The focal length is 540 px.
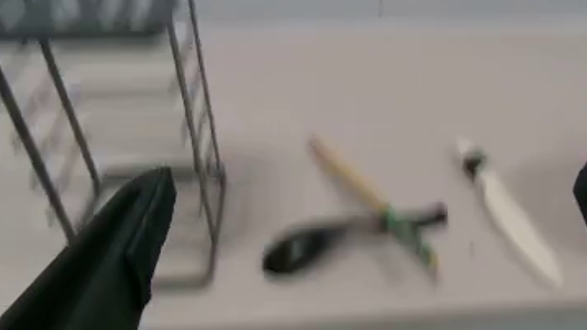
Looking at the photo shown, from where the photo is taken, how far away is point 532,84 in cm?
69.5

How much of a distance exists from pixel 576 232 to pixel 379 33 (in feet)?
1.67

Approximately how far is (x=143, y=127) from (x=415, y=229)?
333mm

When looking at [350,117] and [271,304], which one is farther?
[350,117]

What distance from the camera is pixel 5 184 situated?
21.12 inches

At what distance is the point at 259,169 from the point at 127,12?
0.808 ft

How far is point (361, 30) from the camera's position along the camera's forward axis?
869 mm

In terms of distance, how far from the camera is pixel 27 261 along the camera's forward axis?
44.5cm

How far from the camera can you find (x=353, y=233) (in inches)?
17.71

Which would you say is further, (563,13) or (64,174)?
(563,13)

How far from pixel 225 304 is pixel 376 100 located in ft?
1.17

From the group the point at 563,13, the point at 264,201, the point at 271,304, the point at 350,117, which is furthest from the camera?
the point at 563,13

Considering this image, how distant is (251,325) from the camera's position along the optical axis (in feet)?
1.24

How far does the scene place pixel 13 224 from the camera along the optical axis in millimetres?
486

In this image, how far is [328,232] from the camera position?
1.377 ft

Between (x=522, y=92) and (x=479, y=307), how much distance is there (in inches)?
15.21

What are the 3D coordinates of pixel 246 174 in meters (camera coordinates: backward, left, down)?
(-0.535, 0.045, 0.010)

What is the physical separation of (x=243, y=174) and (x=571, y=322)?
1.052ft

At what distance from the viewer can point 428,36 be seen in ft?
2.77

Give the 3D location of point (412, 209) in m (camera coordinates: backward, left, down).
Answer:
(-0.478, -0.108, 0.040)

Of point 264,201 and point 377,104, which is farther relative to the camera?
point 377,104

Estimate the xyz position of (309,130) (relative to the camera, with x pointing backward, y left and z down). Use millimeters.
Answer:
(-604, -18, -37)

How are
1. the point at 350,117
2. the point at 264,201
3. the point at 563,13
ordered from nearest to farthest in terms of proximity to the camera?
the point at 264,201 < the point at 350,117 < the point at 563,13
